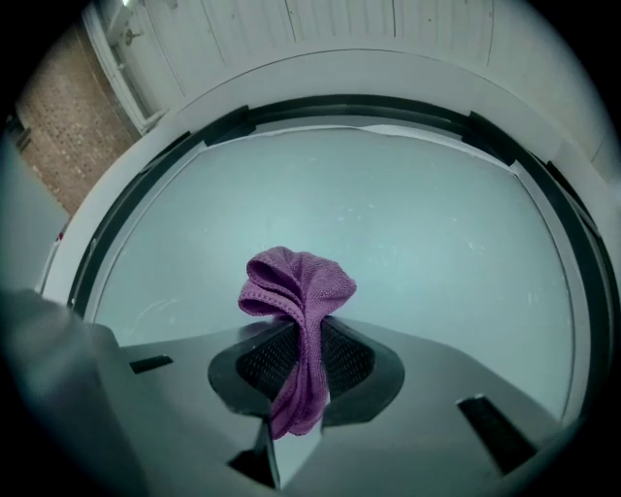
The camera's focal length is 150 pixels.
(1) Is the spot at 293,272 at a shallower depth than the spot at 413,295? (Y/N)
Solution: Y
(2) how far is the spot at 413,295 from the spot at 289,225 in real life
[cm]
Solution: ~21.1 centimetres
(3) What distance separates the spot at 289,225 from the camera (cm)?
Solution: ~24.5 centimetres
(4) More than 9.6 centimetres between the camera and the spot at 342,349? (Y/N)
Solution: N
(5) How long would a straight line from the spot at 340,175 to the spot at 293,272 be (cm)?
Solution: ~26.9 centimetres
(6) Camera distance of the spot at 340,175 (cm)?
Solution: ~29.6 centimetres
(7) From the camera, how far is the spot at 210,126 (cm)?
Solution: ~65.8 centimetres
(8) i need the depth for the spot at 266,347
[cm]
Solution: ~6.5 centimetres
